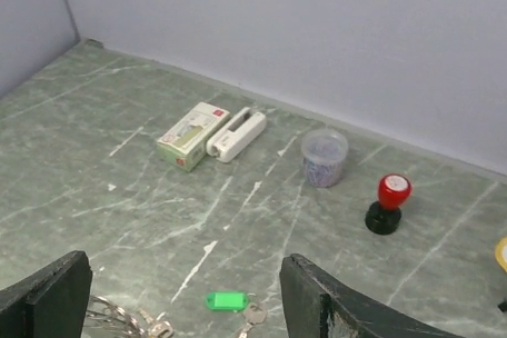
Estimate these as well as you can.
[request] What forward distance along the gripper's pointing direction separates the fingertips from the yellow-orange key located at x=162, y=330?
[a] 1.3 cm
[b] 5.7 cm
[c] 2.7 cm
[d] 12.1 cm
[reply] [d] 12.1 cm
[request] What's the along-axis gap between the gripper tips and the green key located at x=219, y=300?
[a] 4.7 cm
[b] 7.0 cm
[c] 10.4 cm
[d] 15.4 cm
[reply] [d] 15.4 cm
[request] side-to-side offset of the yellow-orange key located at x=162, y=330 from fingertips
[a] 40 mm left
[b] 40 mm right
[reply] [a] 40 mm left
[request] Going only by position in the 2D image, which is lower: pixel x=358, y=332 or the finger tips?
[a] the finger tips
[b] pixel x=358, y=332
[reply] [b] pixel x=358, y=332
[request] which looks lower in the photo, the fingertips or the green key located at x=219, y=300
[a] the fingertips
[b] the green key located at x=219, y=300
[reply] [b] the green key located at x=219, y=300
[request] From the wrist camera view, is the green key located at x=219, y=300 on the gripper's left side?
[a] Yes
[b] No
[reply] [b] No
